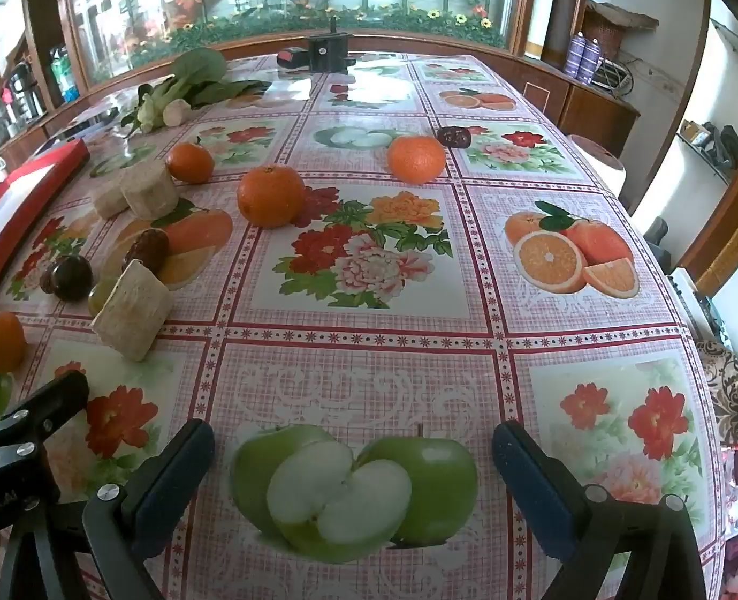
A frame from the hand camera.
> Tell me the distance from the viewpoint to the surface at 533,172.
Looks like 213 millimeters.
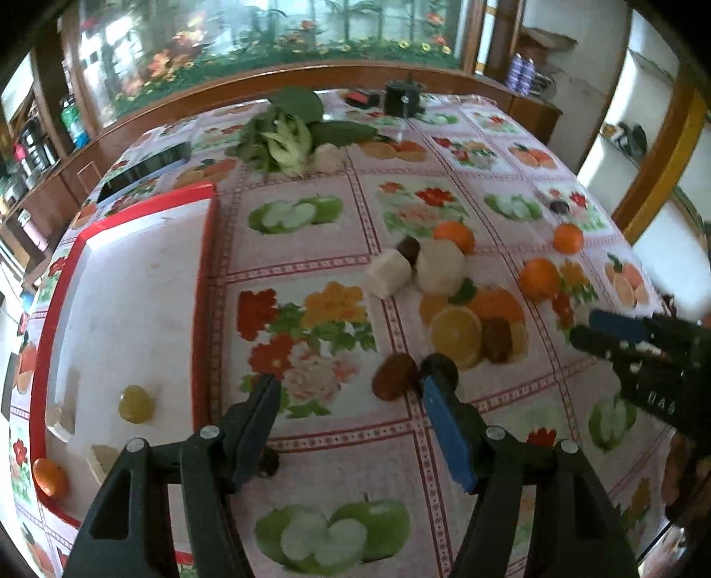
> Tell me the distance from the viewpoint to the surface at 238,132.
Looks like 339 millimeters.
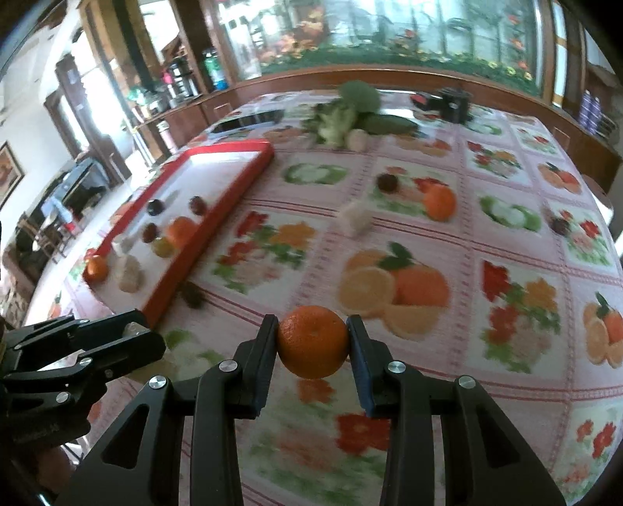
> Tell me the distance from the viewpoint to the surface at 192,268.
Looks like 228 millimeters.
